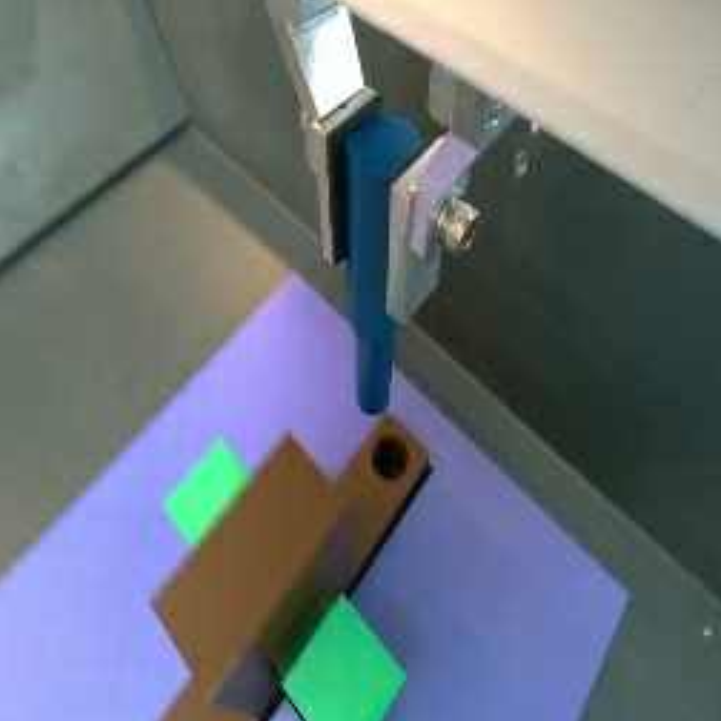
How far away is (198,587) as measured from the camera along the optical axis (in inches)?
5.38

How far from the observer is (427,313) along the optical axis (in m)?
0.33

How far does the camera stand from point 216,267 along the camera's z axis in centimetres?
36.7

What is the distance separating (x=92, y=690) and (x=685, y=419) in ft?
1.01

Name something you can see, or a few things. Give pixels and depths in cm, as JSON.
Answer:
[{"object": "board", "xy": [276, 567], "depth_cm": 13.9}, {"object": "peg", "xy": [376, 258], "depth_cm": 13.7}]

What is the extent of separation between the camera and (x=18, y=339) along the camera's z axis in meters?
0.34

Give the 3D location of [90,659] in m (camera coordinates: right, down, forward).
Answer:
(-0.123, 0.102, 0.199)

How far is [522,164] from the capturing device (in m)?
0.25

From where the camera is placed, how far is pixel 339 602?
0.520ft

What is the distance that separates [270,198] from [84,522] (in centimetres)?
25.4

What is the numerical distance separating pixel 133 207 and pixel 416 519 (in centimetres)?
33.2

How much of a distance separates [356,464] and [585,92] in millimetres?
181

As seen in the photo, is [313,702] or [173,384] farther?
[173,384]

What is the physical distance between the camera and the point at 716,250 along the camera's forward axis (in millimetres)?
207

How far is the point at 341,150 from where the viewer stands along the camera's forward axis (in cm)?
12.6

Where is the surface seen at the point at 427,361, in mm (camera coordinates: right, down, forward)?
(49, 1, 329)

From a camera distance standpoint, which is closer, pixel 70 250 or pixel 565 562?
pixel 565 562

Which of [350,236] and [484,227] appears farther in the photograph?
[484,227]
